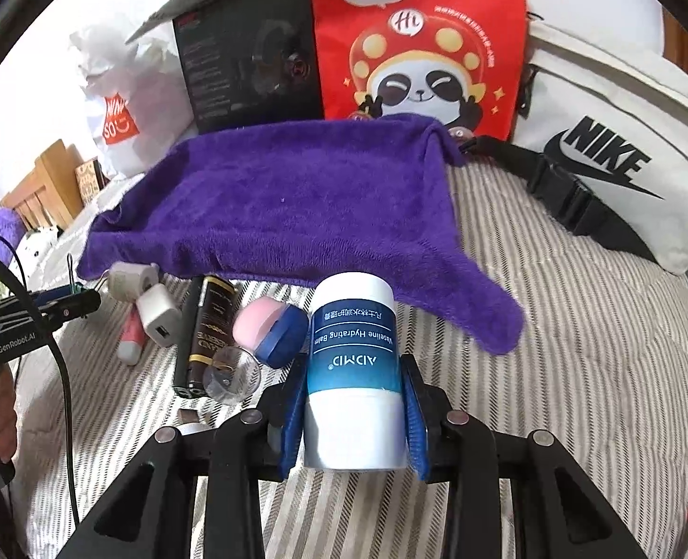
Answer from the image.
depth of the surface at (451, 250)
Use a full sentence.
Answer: Along the camera's viewing axis, the surface at (451, 250) is 143 mm out.
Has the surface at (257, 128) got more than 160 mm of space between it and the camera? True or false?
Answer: True
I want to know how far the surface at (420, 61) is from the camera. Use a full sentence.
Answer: From the viewpoint of this photo, the surface at (420, 61) is 236 mm away.
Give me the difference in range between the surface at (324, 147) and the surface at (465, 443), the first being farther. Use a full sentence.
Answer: The depth gap between the surface at (465, 443) and the farther surface at (324, 147) is 244 mm.
